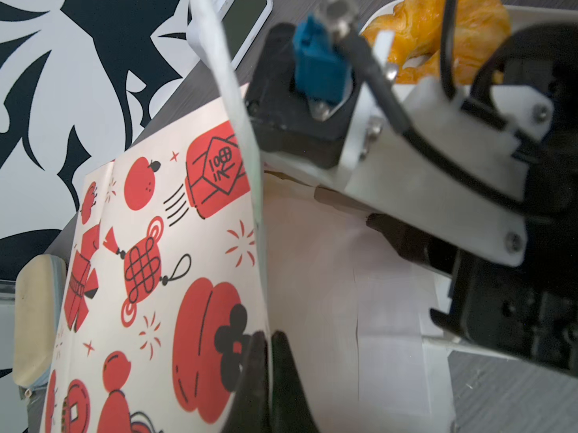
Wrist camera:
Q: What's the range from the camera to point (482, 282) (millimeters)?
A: Along the camera's viewing axis, point (482, 282) is 91 mm out.
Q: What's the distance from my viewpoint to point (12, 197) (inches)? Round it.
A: In this image, the depth of point (12, 197) is roughly 17 in.
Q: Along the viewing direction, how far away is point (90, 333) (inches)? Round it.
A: Relative to the camera, point (90, 333) sits at a depth of 7 in.
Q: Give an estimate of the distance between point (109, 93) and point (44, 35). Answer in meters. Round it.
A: Measured point to point, point (109, 93) and point (44, 35) are 0.10 m apart.
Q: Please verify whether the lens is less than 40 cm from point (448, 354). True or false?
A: true
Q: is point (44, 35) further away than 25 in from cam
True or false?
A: false
